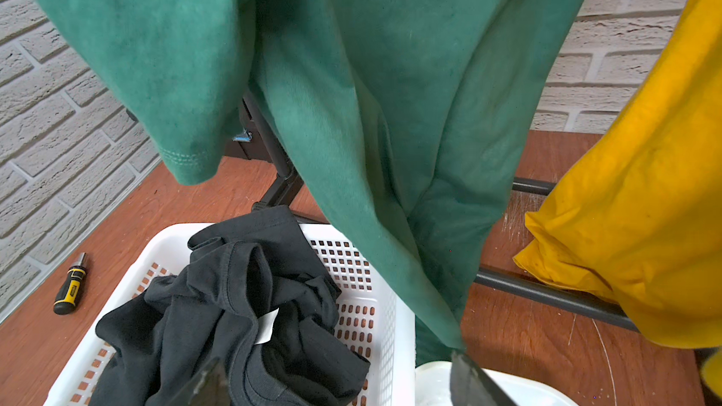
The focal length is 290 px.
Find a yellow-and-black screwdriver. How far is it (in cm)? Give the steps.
Pixel: (71, 285)
Edges: (62, 314), (81, 254)
Size in pixels = sqrt((81 - 62)^2 + (314 - 254)^2) = 63 px
Real size ≈ 10.6 cm
Depth = focal length * real size / size in pixels = 290 * 10.6 / 63 = 48.8 cm
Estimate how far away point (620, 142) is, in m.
0.27
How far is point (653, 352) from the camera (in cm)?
30.0
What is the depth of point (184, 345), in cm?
27.9
